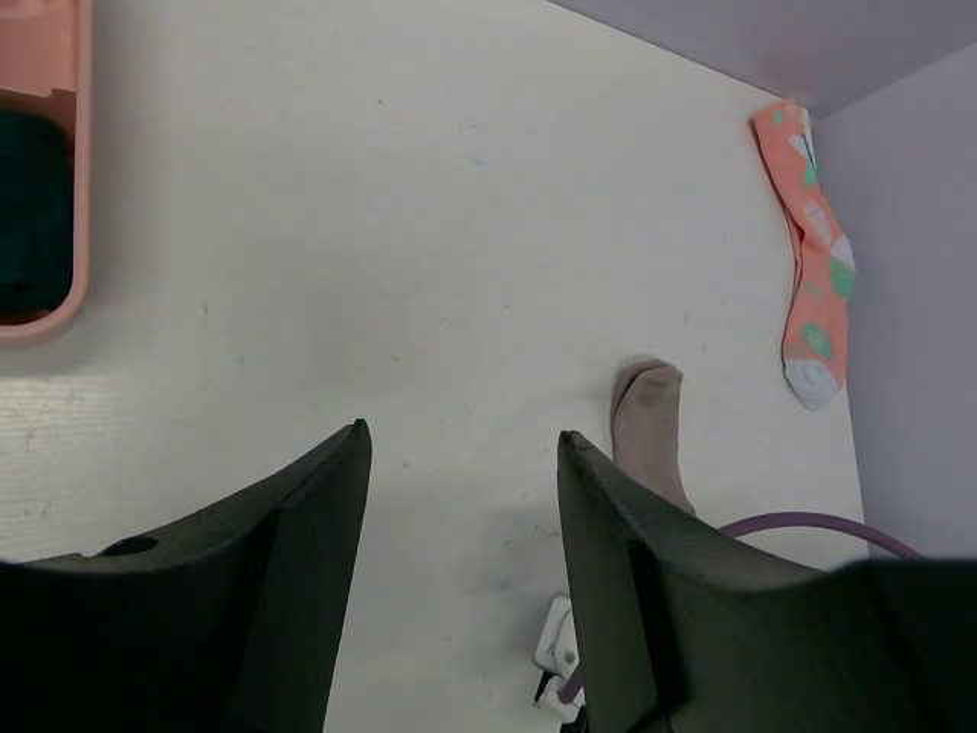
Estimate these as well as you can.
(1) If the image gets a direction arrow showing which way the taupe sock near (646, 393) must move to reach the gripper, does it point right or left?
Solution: left
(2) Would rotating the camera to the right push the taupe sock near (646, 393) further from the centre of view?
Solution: no
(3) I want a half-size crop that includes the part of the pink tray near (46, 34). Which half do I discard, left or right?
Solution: right
